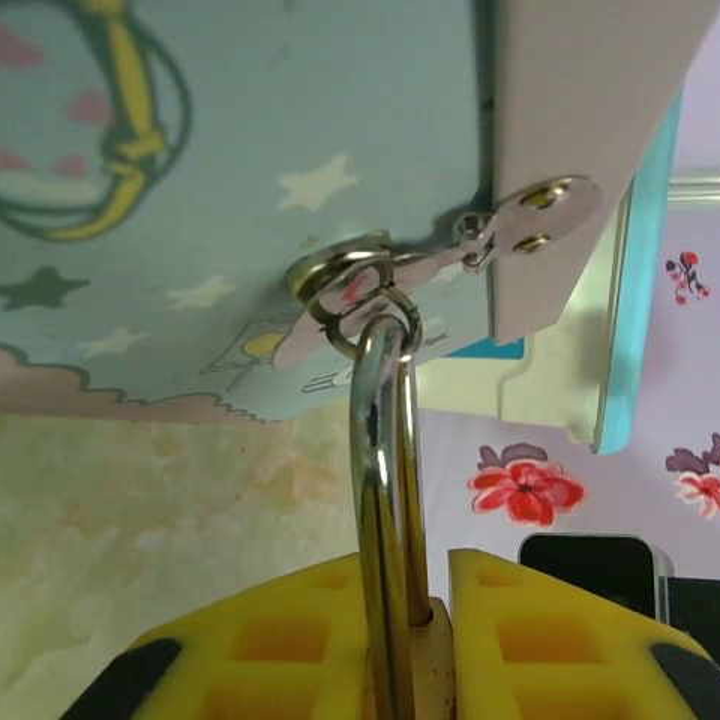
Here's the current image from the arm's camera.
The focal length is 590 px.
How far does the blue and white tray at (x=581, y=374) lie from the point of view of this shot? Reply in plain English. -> Roughly 13.9 in.
